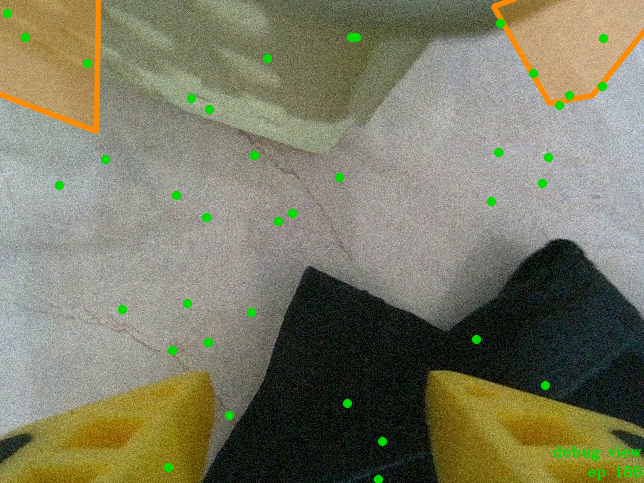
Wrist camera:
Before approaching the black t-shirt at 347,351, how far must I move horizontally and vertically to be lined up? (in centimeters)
0.7 centimetres right and 0.2 centimetres up
